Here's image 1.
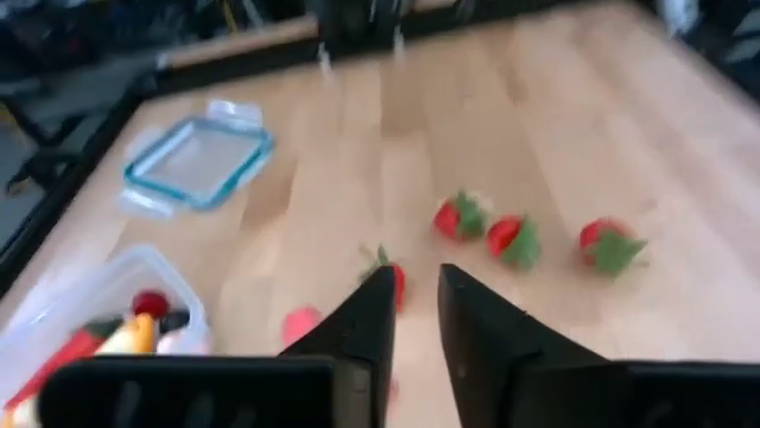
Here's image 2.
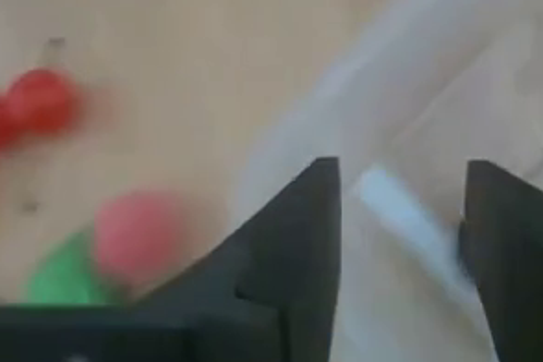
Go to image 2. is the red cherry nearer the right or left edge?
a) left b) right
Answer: a)
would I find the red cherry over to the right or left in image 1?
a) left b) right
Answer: a)
